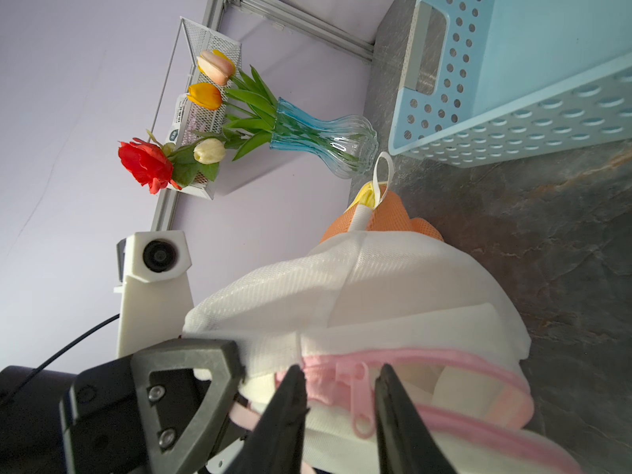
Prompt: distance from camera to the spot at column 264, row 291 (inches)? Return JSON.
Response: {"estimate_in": 5.9}

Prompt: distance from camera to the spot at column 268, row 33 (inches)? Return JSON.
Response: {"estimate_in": 26.0}

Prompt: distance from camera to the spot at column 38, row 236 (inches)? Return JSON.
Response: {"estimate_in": 21.9}

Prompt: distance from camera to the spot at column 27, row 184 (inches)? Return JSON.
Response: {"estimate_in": 21.9}

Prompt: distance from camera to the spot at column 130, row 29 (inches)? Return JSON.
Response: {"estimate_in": 23.4}

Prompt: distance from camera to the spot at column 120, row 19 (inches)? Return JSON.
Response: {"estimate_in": 23.3}

